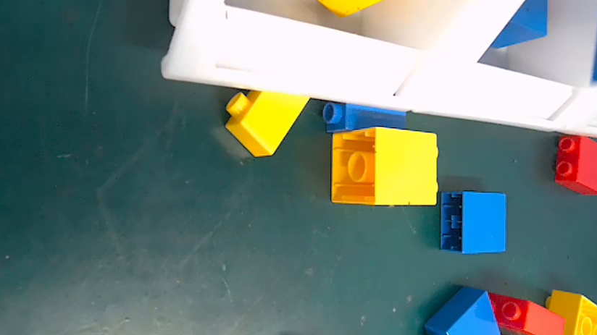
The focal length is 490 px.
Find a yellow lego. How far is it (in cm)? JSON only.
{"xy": [382, 159], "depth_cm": 21.0}
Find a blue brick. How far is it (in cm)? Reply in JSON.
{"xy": [464, 334], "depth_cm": 25.9}
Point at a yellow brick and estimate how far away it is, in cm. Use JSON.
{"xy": [590, 328], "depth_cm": 31.2}
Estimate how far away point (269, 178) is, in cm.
21.5
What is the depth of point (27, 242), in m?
0.165
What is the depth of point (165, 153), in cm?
19.1
